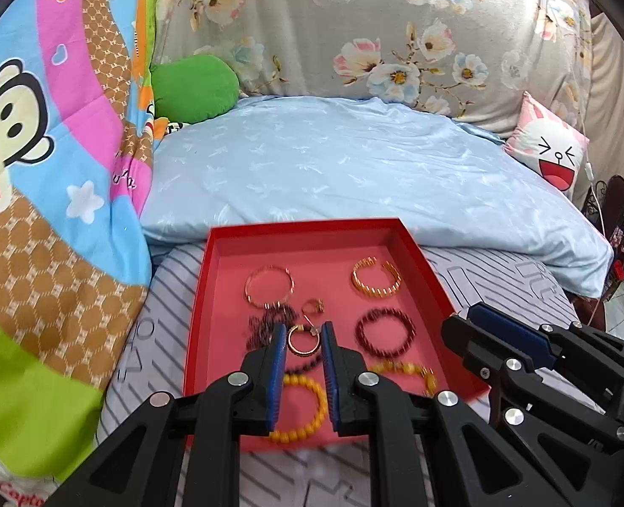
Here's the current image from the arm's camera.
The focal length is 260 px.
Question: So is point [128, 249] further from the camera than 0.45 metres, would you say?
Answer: Nope

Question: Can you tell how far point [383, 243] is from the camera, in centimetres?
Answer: 35.0

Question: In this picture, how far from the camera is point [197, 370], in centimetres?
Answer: 18.8

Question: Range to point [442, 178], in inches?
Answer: 18.6

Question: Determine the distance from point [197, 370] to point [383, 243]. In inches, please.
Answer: 10.9

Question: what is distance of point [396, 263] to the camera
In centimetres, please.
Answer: 32.8

